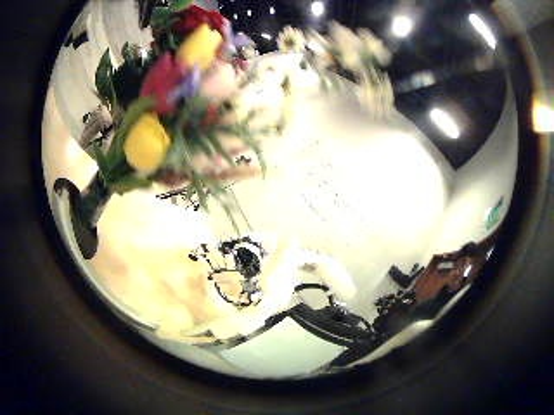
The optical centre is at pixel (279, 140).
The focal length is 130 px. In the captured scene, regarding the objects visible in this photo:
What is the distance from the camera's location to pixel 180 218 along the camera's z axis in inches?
21.73
